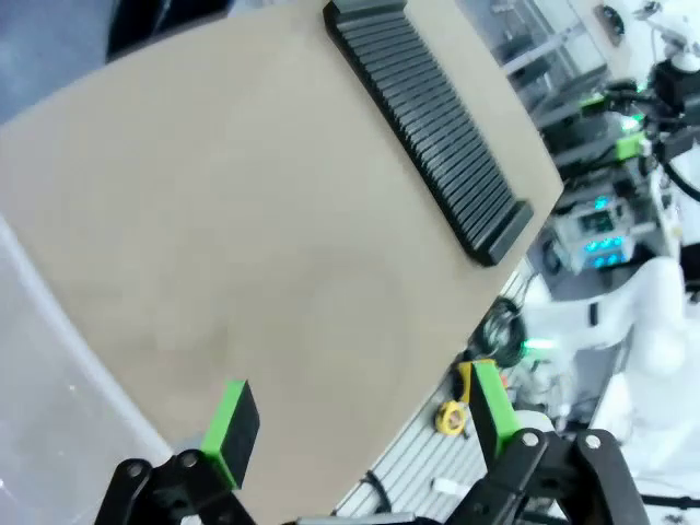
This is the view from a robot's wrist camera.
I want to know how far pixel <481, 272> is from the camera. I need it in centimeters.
The picture puts pixel <481, 272> at a depth of 64.1 cm.

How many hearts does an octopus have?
Three

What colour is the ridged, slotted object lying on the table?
Black

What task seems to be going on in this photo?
A gripper is being moved over a table that holds a slotted rack and a clear plastic container.

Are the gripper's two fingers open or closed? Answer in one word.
Open

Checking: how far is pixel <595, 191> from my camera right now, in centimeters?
The camera sees pixel <595, 191> at a depth of 212.8 cm.

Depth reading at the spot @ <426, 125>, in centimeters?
The distance from the camera to the spot @ <426, 125> is 58.7 cm.

